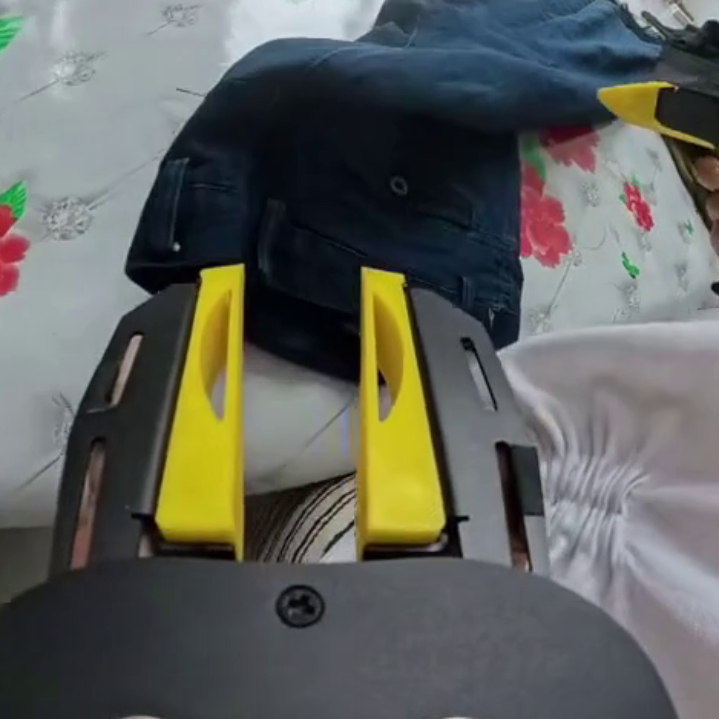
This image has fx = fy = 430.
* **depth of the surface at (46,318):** 25.6cm
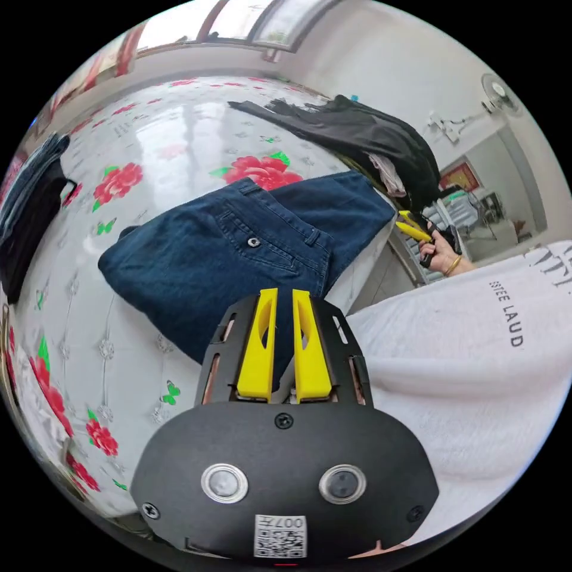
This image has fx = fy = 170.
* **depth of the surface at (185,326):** 19.8cm
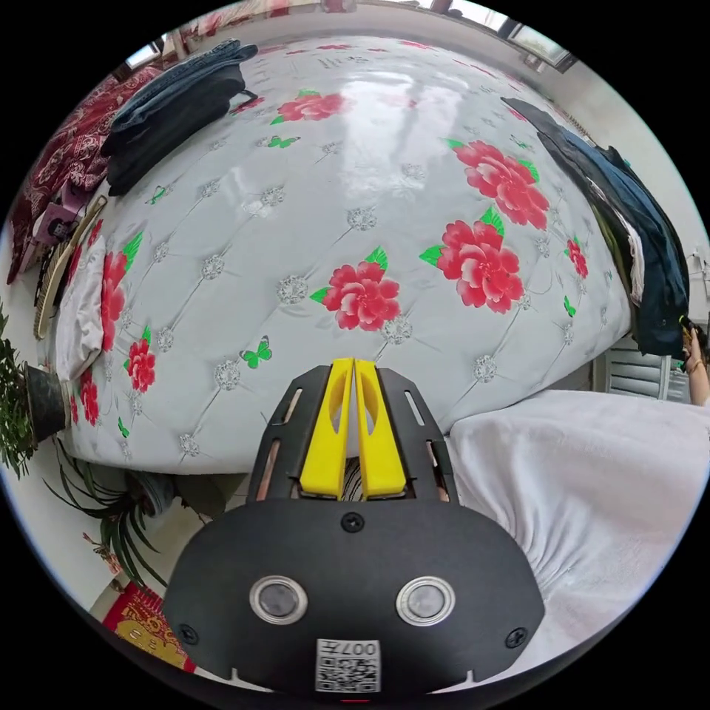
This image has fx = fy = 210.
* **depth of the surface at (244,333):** 21.9cm
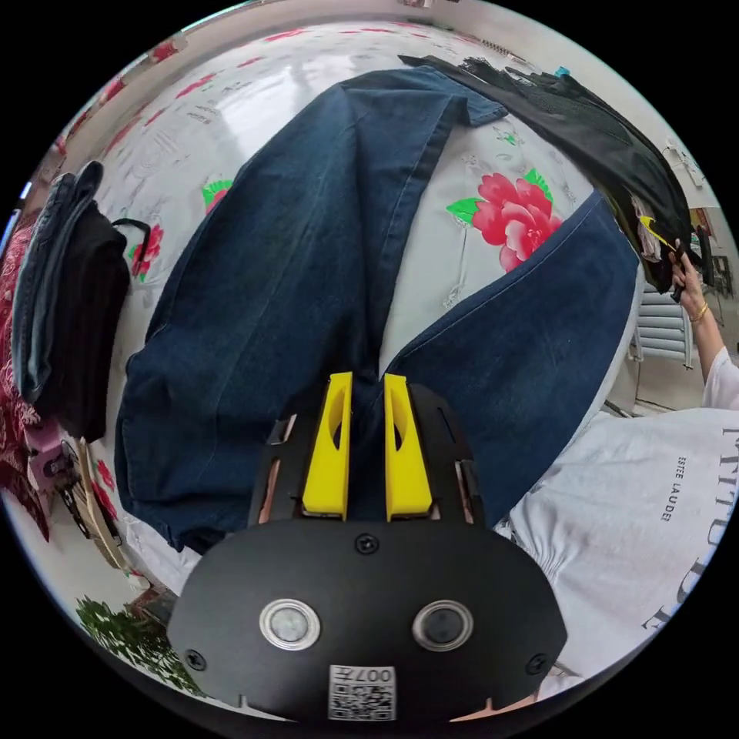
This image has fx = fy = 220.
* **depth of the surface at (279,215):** 16.9cm
